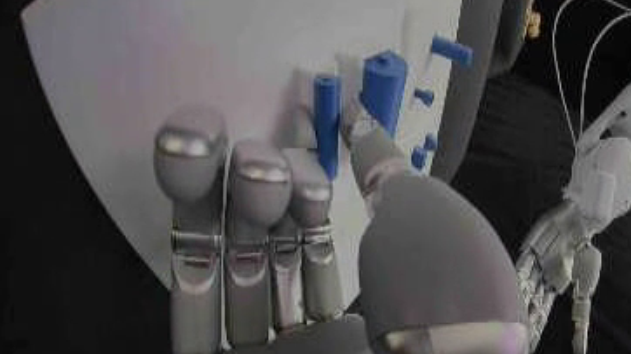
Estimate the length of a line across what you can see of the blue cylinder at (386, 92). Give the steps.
Actual size ≈ 2.6 cm
Edge pixels: (361, 89), (401, 94)
Size in the image = √((401 - 361)² + (94 - 89)²) = 40 px
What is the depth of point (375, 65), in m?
0.140
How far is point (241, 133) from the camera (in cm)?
11.8
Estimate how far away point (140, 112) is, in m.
0.075
